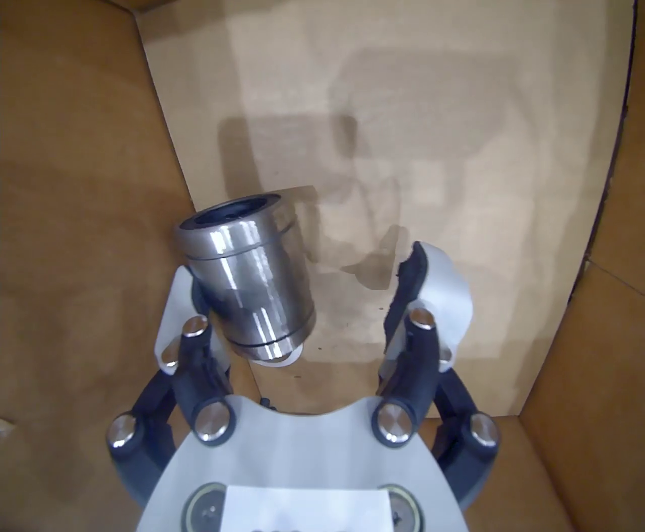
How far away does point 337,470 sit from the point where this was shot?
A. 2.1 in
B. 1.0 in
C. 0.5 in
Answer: A. 2.1 in
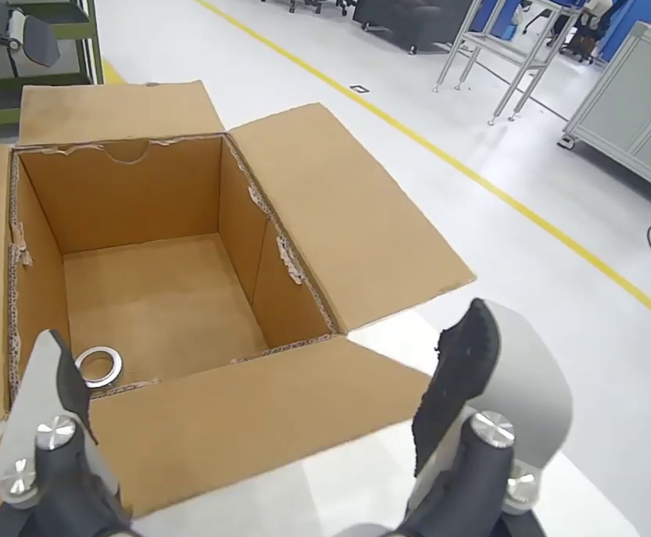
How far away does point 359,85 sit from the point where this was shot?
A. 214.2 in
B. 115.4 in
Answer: B. 115.4 in
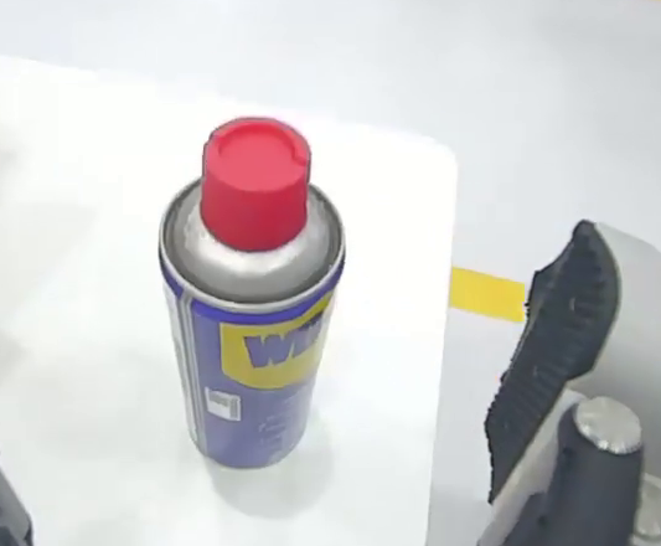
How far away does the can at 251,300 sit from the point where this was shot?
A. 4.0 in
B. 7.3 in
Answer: B. 7.3 in
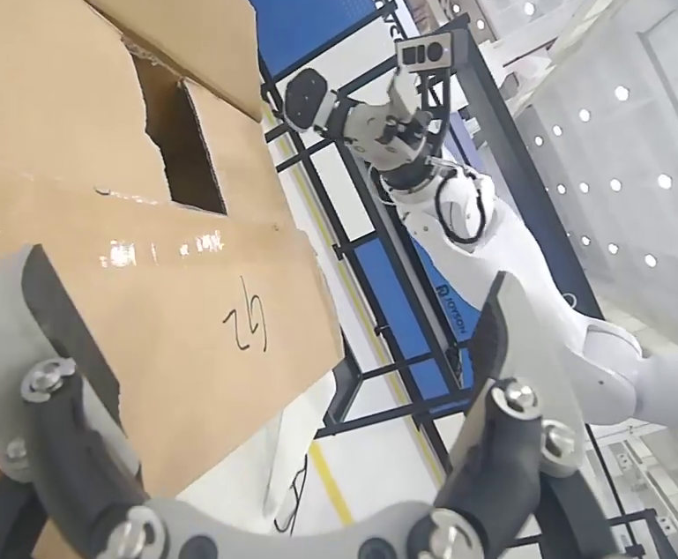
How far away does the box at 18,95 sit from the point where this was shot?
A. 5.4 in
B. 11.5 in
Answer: A. 5.4 in
